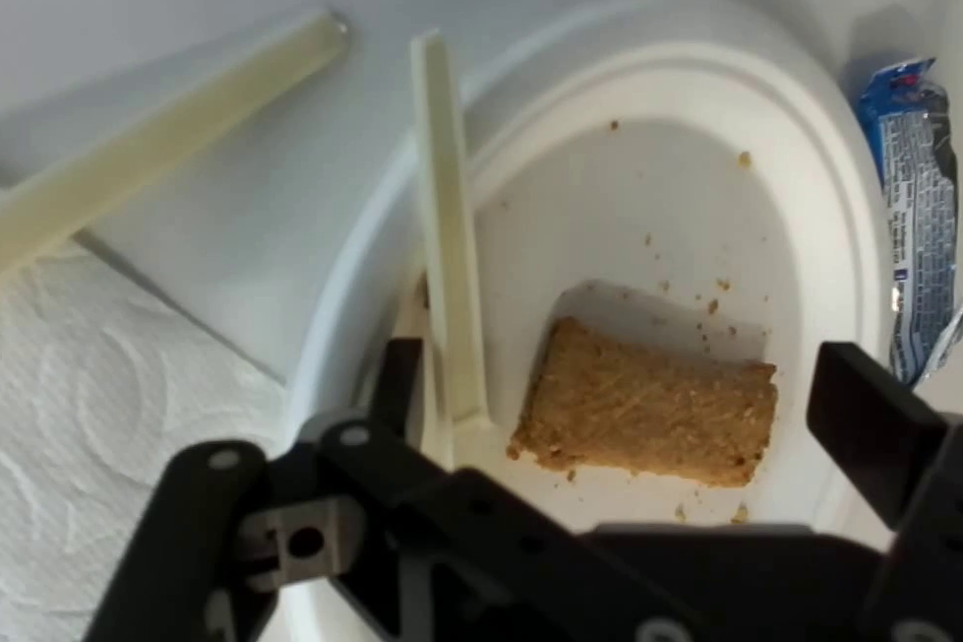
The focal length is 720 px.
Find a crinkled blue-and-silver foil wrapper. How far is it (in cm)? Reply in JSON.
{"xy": [904, 121], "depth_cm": 23.6}
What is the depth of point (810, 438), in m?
0.258
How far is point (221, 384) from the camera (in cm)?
14.4
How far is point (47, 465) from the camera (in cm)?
12.9
